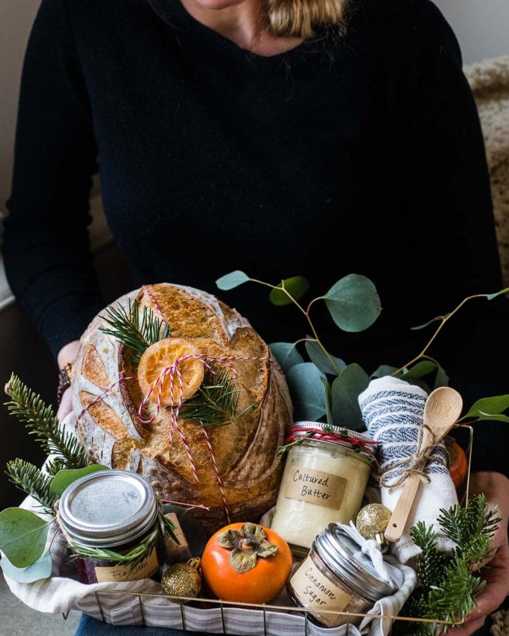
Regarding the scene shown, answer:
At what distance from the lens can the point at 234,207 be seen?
1.14 metres

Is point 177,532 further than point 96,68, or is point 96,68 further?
point 96,68

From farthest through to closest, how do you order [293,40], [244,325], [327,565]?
[293,40], [244,325], [327,565]

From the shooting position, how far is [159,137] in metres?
1.16

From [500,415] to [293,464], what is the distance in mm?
230

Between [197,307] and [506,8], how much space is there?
0.79 m

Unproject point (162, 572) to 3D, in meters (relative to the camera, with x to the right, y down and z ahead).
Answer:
(-0.09, 0.25, 0.84)

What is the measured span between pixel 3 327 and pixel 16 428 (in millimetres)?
163

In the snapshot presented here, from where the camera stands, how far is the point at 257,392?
890 millimetres

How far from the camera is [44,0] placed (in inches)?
48.5

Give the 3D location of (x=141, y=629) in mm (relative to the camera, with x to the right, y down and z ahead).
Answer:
(-123, 337, 912)

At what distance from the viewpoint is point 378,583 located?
2.53ft

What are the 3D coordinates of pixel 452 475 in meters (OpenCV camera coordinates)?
(0.22, 0.17, 0.92)

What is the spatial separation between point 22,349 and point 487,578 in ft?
2.55

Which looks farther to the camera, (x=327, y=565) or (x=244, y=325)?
(x=244, y=325)

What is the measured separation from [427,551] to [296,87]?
0.63 metres

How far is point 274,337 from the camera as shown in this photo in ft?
3.94

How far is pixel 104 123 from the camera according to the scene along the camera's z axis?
3.91ft

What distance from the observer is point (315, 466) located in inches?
33.5

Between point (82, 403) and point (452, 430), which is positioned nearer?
point (82, 403)

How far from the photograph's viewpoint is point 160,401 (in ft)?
2.78

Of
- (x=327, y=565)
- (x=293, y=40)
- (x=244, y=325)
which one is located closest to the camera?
(x=327, y=565)

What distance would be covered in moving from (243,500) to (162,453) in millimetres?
102
